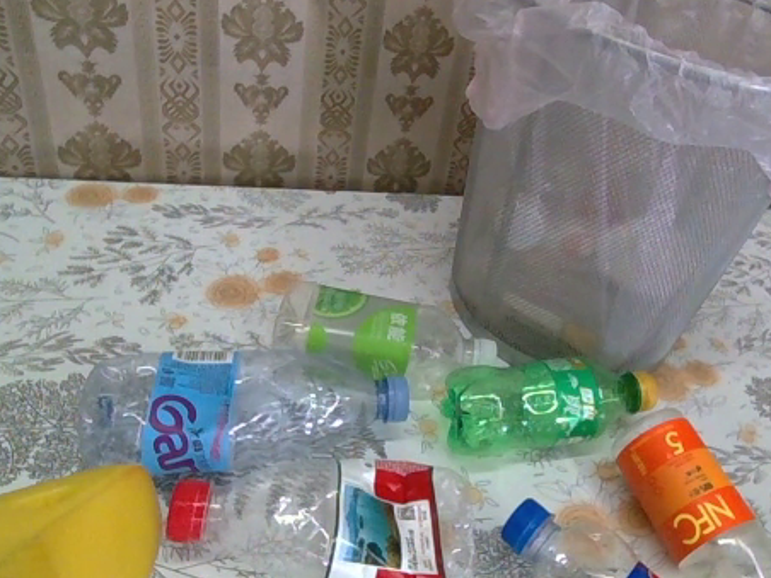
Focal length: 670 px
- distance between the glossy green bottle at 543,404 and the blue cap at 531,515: 8.0 cm
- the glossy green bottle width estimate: 5.7 cm
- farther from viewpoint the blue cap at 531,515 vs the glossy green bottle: the glossy green bottle
